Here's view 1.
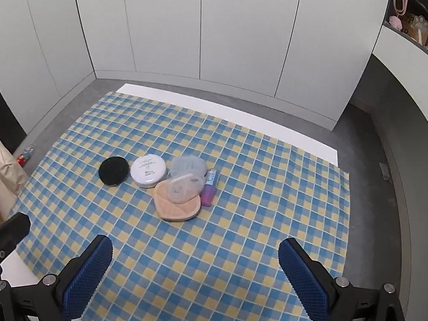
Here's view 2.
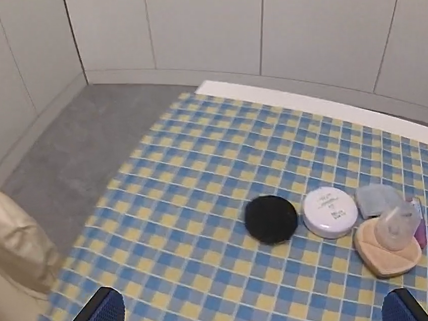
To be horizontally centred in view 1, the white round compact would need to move right.
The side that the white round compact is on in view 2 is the right.
